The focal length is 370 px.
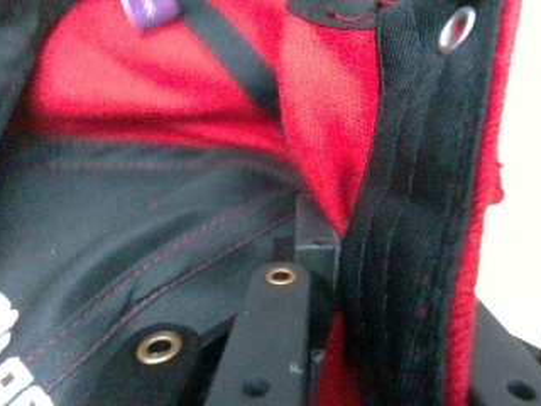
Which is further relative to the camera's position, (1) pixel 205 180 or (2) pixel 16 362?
(1) pixel 205 180

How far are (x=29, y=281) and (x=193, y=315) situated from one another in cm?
4.2

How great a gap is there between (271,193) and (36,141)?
7.4cm

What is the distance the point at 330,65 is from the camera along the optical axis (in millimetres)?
81

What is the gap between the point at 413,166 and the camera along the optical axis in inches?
2.30

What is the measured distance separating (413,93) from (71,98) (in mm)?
88

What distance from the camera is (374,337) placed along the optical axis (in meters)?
0.066

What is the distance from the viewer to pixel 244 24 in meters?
0.100

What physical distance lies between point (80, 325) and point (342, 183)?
0.237 feet

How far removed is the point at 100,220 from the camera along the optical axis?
10.5 centimetres

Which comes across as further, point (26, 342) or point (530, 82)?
point (530, 82)

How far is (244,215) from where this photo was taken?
11.3 centimetres

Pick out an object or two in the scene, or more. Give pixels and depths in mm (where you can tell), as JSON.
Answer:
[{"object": "small purple tag", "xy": [151, 10]}, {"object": "black sweatband", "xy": [398, 220], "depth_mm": 61}]

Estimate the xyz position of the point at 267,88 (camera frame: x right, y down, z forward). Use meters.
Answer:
(0.000, -0.032, 0.104)

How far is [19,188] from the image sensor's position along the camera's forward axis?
0.110m

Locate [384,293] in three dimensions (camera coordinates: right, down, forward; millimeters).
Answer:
(20, 16, 63)

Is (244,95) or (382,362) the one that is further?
(244,95)

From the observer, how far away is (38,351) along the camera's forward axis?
0.090 meters
